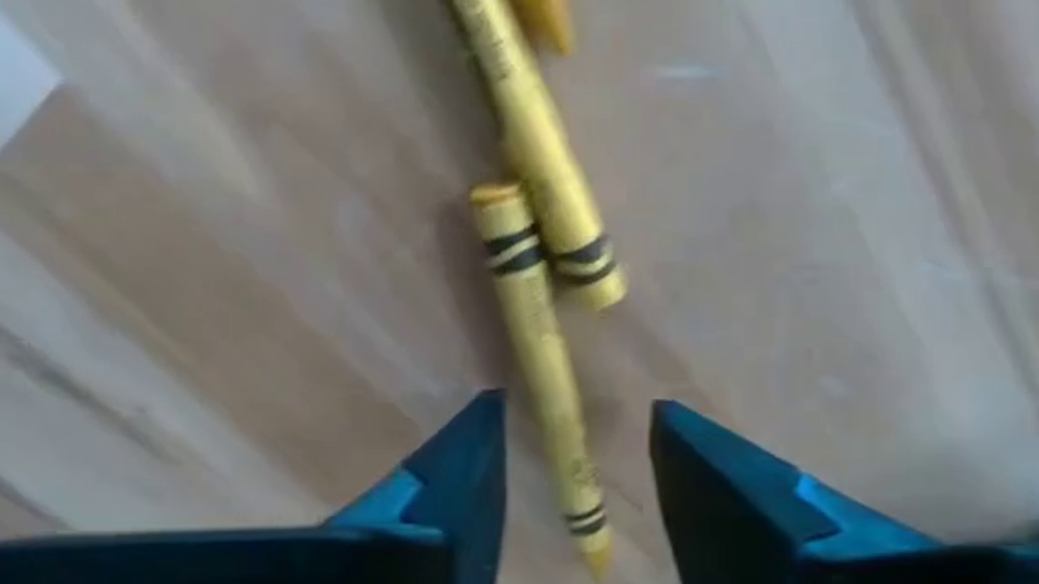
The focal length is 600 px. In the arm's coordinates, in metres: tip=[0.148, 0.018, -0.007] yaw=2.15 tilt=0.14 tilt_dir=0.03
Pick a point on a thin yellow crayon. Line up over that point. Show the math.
Thin yellow crayon: at (543, 378)
Where the gripper would land: (592, 390)
Error right in the picture ≈ -0.009 m
Error up in the picture ≈ 0.006 m
Picture right, in the arm's axes = (cos(yaw), sin(yaw)) = (cos(2.15), sin(2.15)) = (-0.547, 0.837)
Picture up, in the arm's axes = (-sin(yaw), cos(yaw)) = (-0.837, -0.547)
Move = error right × picture right + error up × picture up = -0.009 × (-0.547, 0.837) + 0.006 × (-0.837, -0.547) = (0.000, -0.011) m
New position = tip + move = (0.148, 0.018) + (0.000, -0.011) = (0.148, 0.007) m
Distance to move = √(0.000² + (-0.011)²) = 0.011 m
Already lined up (within 0.02 m)? 0.011 < 0.02, so yes
